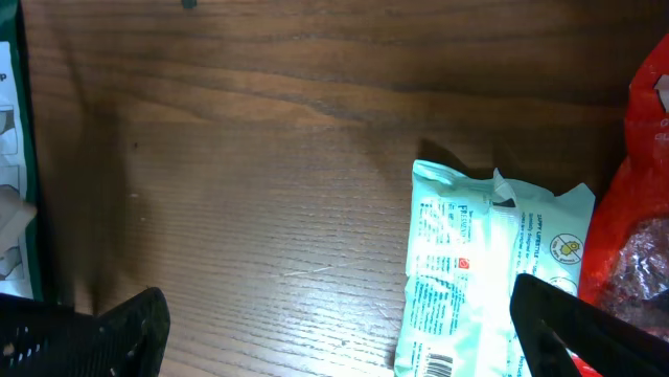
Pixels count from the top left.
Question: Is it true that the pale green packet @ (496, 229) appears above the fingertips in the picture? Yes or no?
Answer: Yes

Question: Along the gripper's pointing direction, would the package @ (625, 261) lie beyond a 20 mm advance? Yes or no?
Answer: Yes

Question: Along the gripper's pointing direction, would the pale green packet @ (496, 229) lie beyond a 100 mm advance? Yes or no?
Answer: No

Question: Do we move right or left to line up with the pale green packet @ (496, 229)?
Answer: Right

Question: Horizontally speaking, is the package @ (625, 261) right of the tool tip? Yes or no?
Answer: Yes

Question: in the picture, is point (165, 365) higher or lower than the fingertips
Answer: Lower

